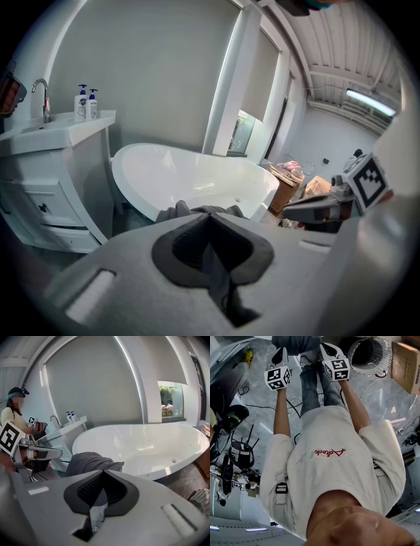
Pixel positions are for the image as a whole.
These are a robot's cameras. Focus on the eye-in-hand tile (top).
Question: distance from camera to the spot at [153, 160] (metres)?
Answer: Roughly 0.566 metres.

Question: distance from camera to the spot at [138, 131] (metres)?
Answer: Roughly 0.678 metres.

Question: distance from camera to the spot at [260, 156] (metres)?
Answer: Roughly 1.584 metres.

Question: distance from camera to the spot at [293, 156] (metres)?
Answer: Roughly 2.624 metres.

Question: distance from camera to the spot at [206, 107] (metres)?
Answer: Roughly 0.899 metres.

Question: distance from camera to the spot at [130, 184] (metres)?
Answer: Roughly 0.203 metres.

